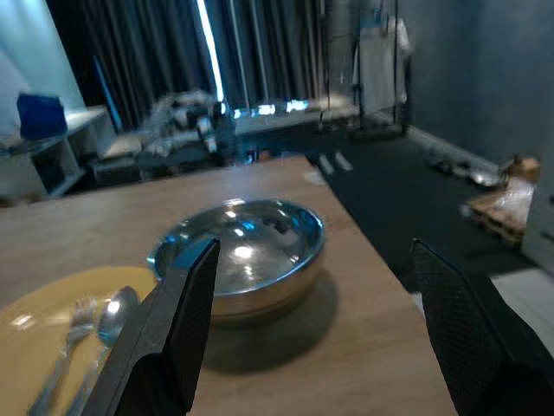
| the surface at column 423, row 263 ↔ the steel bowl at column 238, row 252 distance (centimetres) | 28.1 |
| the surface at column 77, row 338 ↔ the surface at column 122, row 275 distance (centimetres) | 9.2 |
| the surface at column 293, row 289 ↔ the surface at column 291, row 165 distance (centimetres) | 46.1 |
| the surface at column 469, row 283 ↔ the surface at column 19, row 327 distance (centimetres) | 42.9 |
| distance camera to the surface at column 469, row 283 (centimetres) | 8.0 |
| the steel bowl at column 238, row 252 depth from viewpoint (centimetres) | 36.8 |
